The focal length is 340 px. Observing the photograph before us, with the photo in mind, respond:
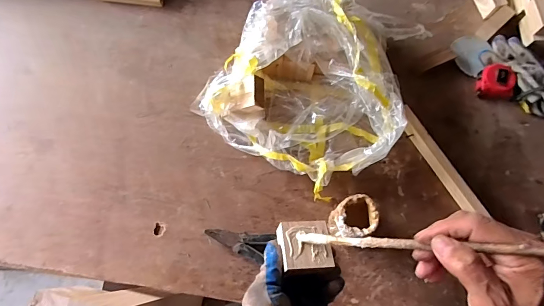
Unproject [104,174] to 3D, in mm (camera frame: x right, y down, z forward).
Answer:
(-310, 40, 622)

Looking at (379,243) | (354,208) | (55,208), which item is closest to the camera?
(379,243)

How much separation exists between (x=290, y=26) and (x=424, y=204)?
39.2 centimetres

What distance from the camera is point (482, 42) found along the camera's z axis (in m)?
0.726

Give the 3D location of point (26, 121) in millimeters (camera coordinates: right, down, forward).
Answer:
(-485, -61, 664)

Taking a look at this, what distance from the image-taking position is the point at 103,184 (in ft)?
2.014

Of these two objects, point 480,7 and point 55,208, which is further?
point 480,7

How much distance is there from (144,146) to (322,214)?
358 millimetres

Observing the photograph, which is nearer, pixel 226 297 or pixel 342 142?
pixel 226 297

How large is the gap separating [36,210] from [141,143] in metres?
0.217

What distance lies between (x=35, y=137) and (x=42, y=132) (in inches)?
0.59

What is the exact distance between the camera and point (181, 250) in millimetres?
576

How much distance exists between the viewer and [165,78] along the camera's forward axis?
699 mm

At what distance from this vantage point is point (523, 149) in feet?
2.174

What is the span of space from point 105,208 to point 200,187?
0.172 metres

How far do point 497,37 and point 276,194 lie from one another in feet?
1.737

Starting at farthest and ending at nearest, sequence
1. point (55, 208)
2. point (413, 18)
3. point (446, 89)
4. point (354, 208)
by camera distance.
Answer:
point (413, 18)
point (446, 89)
point (55, 208)
point (354, 208)

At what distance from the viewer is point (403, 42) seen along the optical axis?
2.384 ft

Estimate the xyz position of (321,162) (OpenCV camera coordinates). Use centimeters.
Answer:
(8.4, 1.7, 59.0)

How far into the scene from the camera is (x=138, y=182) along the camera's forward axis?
2.020ft

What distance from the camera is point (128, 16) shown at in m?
0.736

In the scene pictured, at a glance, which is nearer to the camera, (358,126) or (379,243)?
(379,243)

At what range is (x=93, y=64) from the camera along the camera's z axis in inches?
27.90
